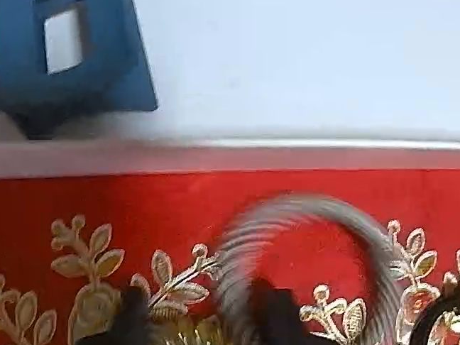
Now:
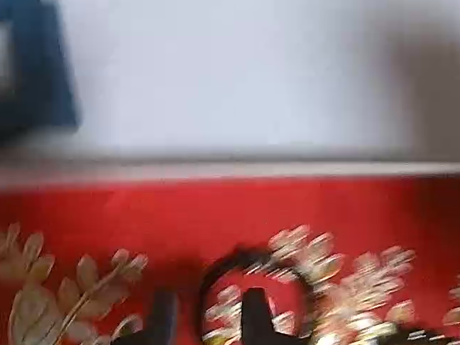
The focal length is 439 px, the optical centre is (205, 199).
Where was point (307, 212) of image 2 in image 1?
[404, 204]
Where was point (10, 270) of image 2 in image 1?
[73, 264]
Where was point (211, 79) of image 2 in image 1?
[295, 64]
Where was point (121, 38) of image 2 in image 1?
[198, 22]
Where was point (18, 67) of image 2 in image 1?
[89, 42]
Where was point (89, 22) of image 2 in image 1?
[162, 6]
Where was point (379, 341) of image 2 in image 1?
out of view
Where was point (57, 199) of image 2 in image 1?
[129, 186]
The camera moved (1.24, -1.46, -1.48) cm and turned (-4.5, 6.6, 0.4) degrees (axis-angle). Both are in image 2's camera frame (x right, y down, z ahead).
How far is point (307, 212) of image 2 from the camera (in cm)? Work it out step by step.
Same point in image 1: (404, 204)
Lens distortion: too large to triangulate
Depth by eye ≈ 16.0 cm
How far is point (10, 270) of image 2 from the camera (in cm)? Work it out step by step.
Same point in image 1: (73, 264)
Lens distortion: too large to triangulate
Depth by eye ≈ 14.3 cm
